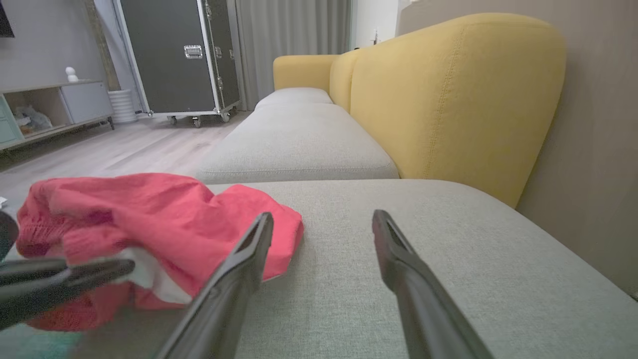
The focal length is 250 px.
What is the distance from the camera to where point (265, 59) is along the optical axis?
129.34 inches

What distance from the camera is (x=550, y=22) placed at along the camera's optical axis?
1.872ft

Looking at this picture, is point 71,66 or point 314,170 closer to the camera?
point 314,170

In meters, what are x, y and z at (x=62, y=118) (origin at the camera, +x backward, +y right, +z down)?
(-2.047, -2.257, -0.706)

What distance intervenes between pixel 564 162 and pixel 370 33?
2.200 meters

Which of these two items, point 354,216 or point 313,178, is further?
point 313,178

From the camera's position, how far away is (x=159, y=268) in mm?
166

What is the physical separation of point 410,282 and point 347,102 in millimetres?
1711

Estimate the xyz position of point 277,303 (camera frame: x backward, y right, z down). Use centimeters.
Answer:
(-21.7, -3.7, 9.3)

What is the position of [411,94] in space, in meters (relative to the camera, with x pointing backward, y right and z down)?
(-0.643, 0.242, -0.275)

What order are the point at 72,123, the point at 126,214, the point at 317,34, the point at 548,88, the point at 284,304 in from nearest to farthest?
the point at 126,214 < the point at 284,304 < the point at 548,88 < the point at 72,123 < the point at 317,34

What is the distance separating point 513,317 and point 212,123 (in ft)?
9.902

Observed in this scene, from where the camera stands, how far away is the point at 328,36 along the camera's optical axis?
127.42 inches

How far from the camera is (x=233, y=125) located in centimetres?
263.6

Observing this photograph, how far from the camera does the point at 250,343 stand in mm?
188

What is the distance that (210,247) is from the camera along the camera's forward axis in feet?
0.559

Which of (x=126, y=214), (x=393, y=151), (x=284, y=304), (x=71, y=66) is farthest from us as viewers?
(x=71, y=66)

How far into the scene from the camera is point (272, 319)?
8.05 inches

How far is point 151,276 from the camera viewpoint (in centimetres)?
16.7

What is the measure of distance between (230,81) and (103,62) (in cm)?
138.0

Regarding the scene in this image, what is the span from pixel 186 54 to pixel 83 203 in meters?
2.692

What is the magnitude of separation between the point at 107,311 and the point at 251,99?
3755mm

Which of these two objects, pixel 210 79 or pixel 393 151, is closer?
pixel 393 151
